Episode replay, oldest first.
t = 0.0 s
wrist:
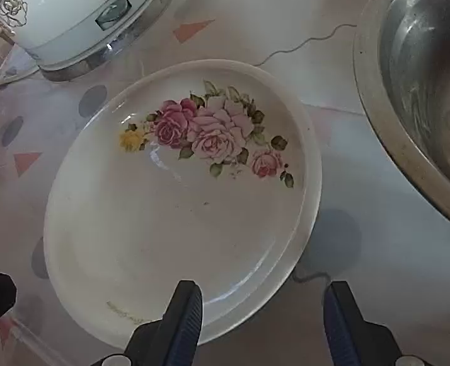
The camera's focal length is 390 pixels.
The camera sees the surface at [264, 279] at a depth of fourteen centimetres.
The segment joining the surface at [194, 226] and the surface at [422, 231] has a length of eleven centimetres.
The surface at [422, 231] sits fifteen centimetres from the camera.
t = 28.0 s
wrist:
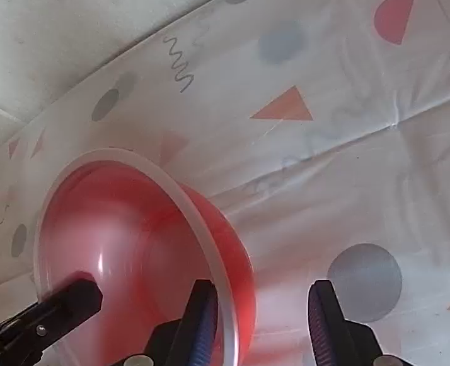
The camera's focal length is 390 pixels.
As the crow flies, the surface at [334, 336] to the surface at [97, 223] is thirteen centimetres.
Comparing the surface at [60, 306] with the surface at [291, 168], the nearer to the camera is the surface at [60, 306].
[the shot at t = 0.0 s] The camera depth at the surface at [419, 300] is fourteen centimetres.
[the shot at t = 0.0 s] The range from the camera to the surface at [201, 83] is twenty-two centimetres.
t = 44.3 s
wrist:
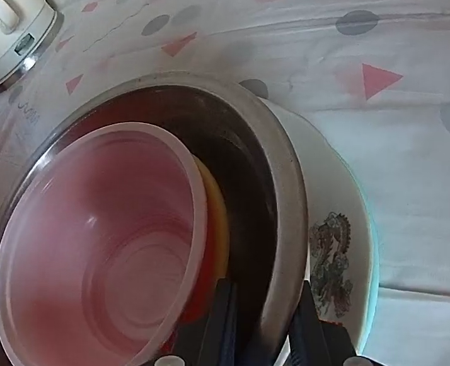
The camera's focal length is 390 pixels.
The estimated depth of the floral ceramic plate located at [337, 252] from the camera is fourteen centimetres.
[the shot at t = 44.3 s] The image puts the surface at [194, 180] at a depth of fourteen centimetres.
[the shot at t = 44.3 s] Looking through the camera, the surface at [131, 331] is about seventeen centimetres away.
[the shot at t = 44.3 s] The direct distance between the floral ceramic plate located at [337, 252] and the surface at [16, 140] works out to thirty-seven centimetres.
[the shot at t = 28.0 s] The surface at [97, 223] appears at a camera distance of eighteen centimetres.
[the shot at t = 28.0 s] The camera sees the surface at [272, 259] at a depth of seventeen centimetres.
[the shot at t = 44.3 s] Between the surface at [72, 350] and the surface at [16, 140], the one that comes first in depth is the surface at [72, 350].
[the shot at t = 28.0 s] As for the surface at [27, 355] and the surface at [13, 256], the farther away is the surface at [13, 256].
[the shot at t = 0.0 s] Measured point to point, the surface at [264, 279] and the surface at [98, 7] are twenty-four centimetres apart.
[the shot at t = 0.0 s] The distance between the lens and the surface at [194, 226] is nineteen centimetres.
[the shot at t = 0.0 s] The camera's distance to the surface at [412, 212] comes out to fifteen centimetres.
